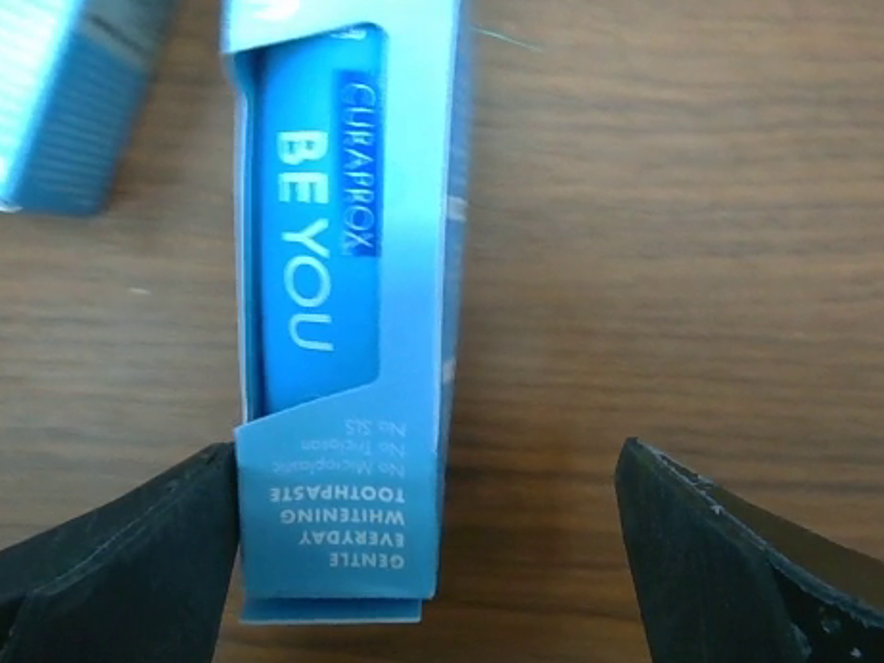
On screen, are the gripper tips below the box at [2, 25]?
yes
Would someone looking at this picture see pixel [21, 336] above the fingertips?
yes
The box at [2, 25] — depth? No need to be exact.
12 cm
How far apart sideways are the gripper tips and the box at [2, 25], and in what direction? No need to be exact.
7 cm left
